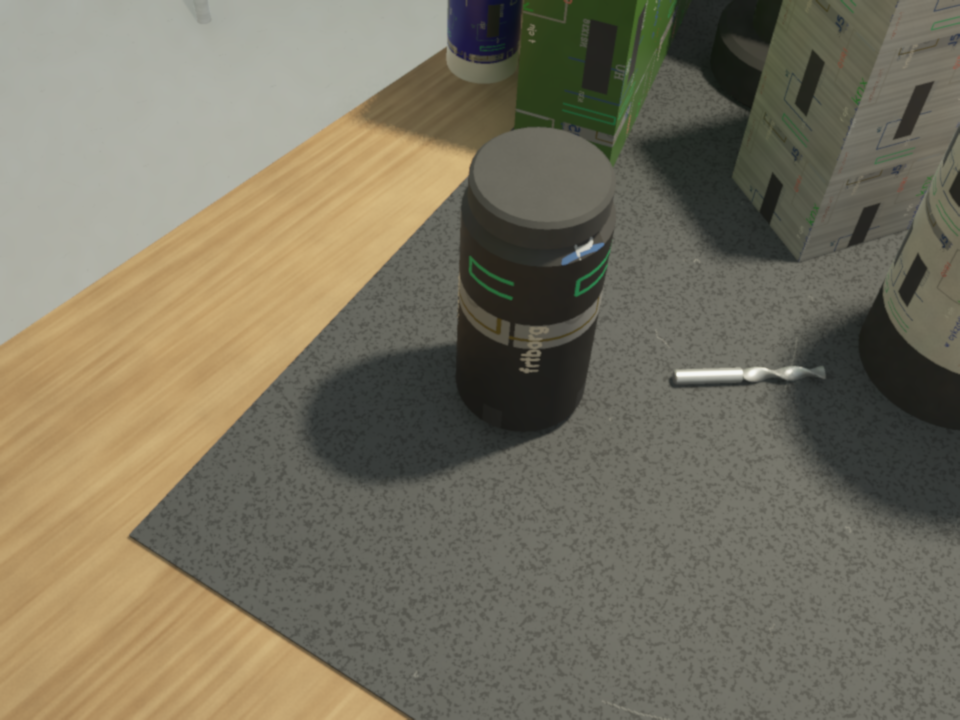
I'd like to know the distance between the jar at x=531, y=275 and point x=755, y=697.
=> approximately 19.6 cm
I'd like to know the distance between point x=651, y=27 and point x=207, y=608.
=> approximately 38.8 cm
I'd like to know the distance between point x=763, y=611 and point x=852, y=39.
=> approximately 26.3 cm
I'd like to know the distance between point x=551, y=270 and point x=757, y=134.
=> approximately 23.0 cm
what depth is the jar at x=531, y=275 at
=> approximately 43.6 cm
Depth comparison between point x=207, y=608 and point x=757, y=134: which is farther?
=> point x=757, y=134
